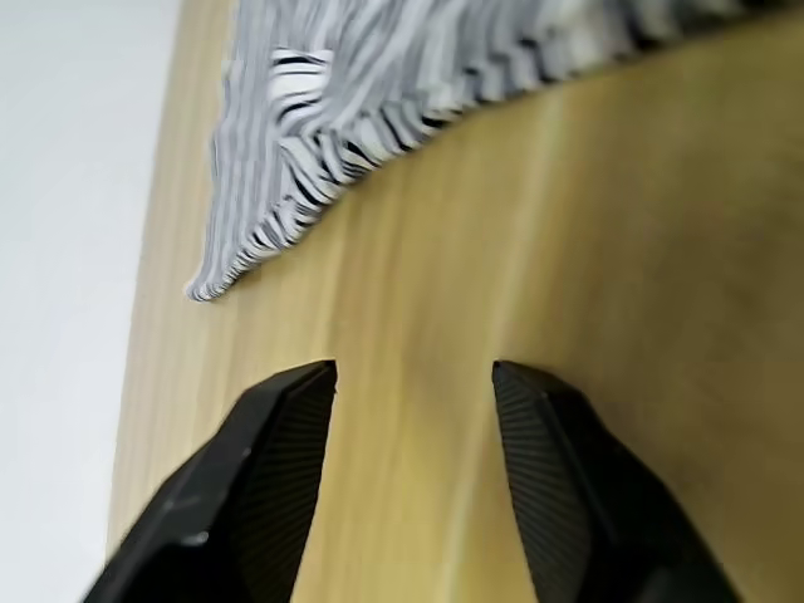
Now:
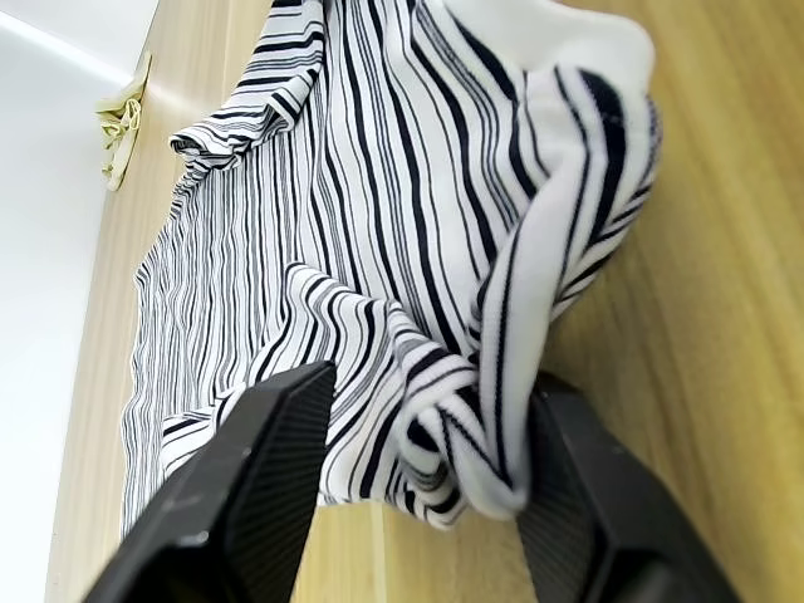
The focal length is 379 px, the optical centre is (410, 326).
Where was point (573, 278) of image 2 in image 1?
moved
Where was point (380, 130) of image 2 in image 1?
out of view
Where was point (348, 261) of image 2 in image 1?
out of view
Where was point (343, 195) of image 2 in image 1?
out of view
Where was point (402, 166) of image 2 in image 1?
out of view
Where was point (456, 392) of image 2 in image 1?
moved
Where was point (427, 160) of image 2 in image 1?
out of view
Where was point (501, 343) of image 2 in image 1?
moved
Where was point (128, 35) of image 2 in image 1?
out of view
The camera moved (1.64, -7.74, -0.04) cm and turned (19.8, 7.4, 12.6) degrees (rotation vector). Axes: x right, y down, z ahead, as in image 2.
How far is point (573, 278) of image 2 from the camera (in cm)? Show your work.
Same point in image 1: it moved, so can't triangulate
Depth by eye ≈ 7.2 cm
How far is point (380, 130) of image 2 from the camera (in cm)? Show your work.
Same point in image 1: out of view, so can't triangulate
Depth by eye ≈ 14.7 cm
